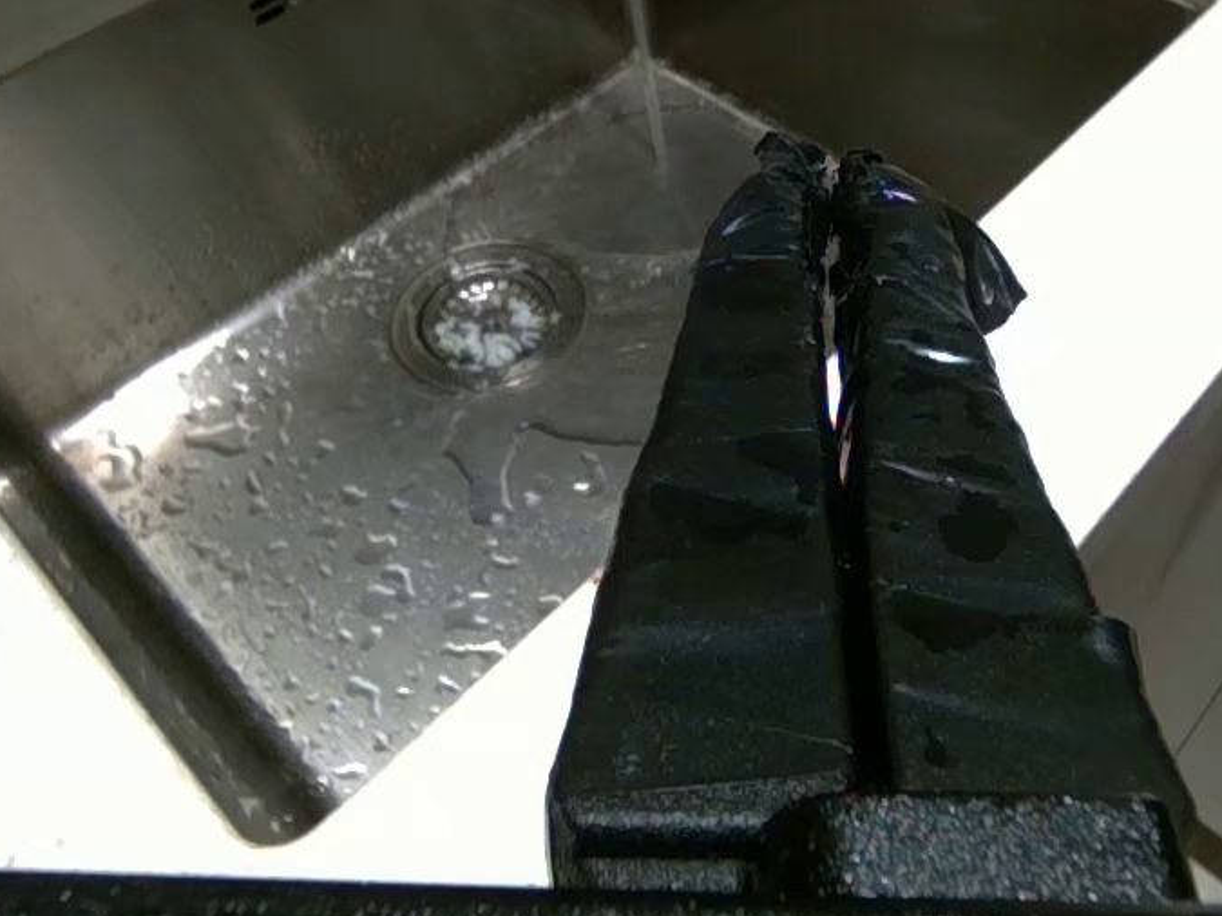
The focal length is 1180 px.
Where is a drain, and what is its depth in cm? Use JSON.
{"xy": [489, 306], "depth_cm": 70.4}
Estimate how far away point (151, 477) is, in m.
0.623
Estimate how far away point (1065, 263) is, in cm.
41.2
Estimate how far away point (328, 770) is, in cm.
52.2
